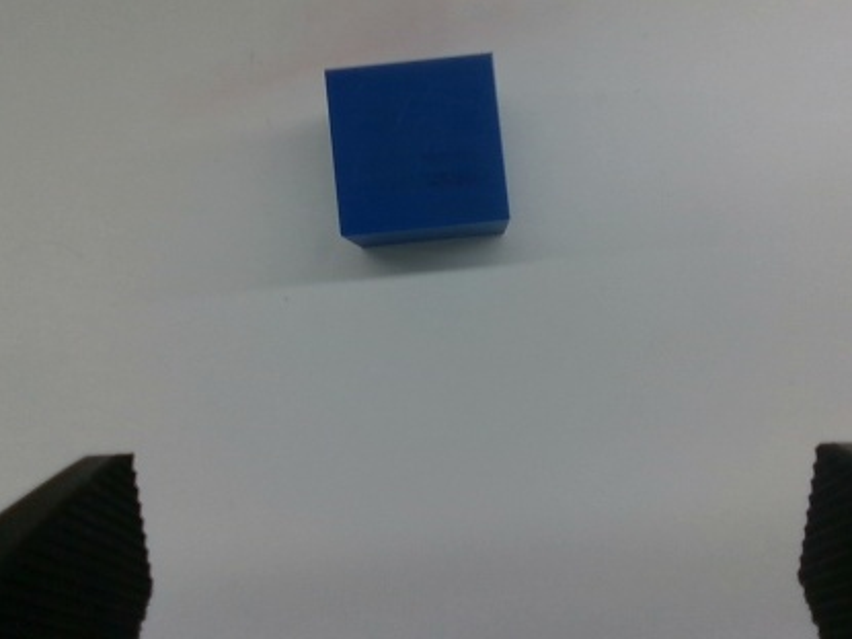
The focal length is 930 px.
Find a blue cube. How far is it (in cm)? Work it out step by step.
Location: (413, 111)
Edges: (408, 61), (426, 239)
Size in pixels = √((426 − 408)² + (239 − 61)²) = 179 px
Physical size ≈ 5.1 cm
Distance from the camera = focal length × physical size ÷ size in pixels = 930 × 5.1 ÷ 179 = 26.5 cm
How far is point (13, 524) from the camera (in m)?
0.096
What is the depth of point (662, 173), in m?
0.310
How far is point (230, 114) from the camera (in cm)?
31.7
